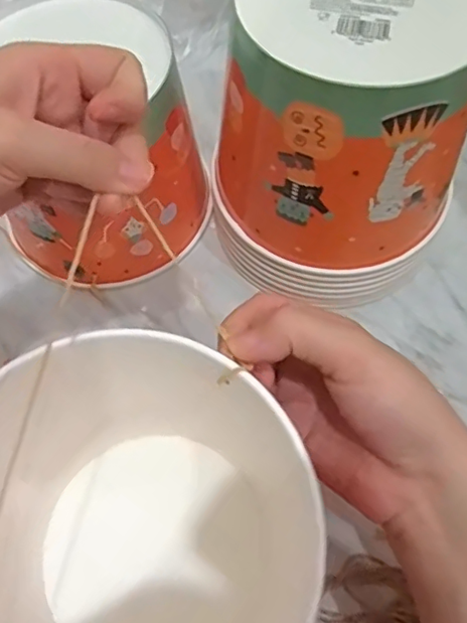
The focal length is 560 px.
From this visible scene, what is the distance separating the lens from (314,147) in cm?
28.1

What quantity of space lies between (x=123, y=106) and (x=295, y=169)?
99 millimetres

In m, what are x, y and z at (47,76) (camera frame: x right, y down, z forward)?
(-0.077, -0.097, 0.229)

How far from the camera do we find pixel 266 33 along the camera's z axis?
0.882 ft

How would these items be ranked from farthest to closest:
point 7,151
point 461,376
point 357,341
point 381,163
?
point 461,376
point 381,163
point 357,341
point 7,151

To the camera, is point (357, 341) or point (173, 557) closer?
point (357, 341)

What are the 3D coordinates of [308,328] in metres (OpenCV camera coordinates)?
(0.031, 0.007, 0.237)

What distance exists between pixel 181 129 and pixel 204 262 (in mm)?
106

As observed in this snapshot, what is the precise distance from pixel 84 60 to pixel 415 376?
193 mm

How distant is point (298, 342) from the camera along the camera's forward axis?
0.239 meters

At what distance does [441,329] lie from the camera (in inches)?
15.51

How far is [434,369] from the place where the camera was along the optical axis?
0.381 m

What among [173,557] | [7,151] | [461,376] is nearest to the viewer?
[7,151]

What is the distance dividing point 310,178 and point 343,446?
13.7 cm

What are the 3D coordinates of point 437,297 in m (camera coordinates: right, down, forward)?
(0.144, -0.010, 0.403)

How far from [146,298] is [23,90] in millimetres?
213

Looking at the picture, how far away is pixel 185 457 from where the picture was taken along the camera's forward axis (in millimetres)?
347

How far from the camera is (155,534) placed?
1.089 ft

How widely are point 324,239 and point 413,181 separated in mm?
59

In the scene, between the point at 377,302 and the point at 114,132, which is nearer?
the point at 114,132

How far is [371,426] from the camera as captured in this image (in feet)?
0.767

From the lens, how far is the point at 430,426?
0.748ft

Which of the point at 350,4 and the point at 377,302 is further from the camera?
the point at 377,302
